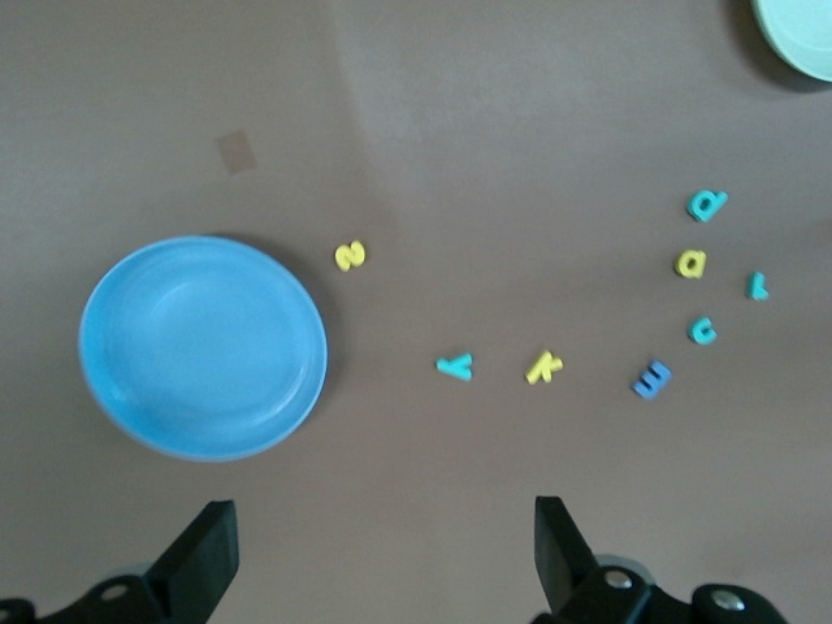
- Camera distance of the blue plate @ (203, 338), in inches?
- 17.2 inches
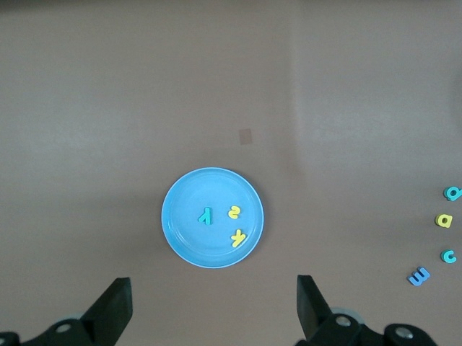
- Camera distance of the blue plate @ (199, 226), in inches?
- 22.1 inches
